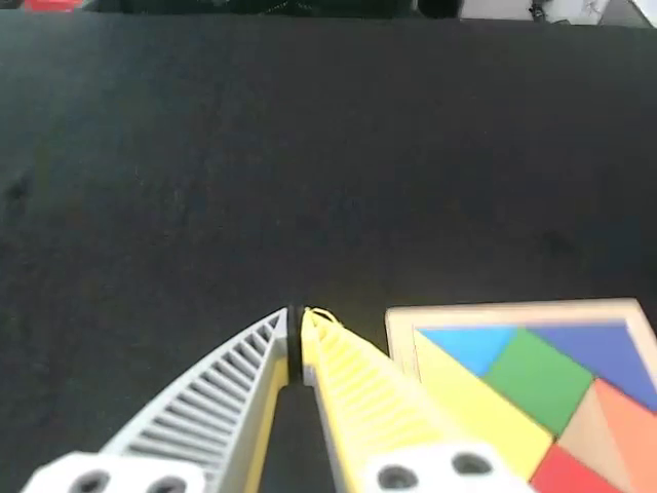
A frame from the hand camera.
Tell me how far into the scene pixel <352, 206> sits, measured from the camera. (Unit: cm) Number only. 26.6
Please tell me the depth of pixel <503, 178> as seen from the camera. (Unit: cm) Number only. 27.2
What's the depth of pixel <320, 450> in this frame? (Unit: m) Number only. 0.192
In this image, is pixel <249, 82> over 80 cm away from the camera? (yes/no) No
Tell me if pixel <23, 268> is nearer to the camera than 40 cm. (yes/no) Yes
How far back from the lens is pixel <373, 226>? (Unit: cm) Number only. 25.8
